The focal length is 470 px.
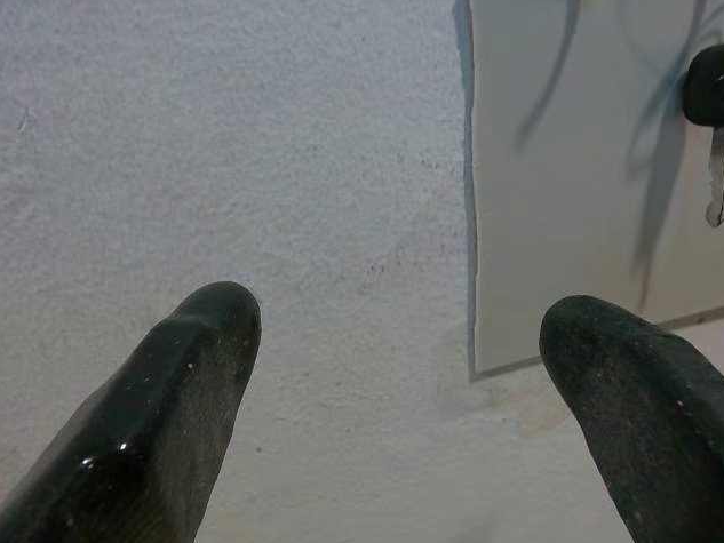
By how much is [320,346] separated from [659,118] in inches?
7.18

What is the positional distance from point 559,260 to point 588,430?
151 millimetres

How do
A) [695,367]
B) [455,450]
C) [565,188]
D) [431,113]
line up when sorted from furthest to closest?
[455,450] > [565,188] > [431,113] > [695,367]

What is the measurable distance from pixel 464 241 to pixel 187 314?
0.148m

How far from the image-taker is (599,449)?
0.082 meters

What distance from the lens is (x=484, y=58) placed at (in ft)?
0.579

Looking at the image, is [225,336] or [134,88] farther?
[134,88]

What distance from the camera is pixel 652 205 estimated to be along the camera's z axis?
223mm

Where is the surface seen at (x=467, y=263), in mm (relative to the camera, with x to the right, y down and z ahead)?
(48, -4, 213)

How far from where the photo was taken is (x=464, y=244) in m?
0.209

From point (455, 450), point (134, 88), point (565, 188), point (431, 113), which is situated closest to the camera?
point (134, 88)

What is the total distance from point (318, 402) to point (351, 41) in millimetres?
157

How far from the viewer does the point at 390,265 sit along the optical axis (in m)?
0.204

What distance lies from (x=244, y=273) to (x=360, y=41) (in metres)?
0.098

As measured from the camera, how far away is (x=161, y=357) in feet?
0.227

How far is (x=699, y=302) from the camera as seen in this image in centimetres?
25.8

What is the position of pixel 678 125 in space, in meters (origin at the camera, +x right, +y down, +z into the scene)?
(0.144, -0.066, 0.209)

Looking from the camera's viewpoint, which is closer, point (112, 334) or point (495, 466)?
point (112, 334)

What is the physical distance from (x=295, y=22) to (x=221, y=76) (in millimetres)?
31

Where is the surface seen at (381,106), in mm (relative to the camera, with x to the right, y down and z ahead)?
(7, -62, 176)

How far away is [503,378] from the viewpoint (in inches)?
9.76

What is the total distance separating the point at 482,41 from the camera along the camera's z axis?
174 mm

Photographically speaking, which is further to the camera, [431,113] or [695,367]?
[431,113]
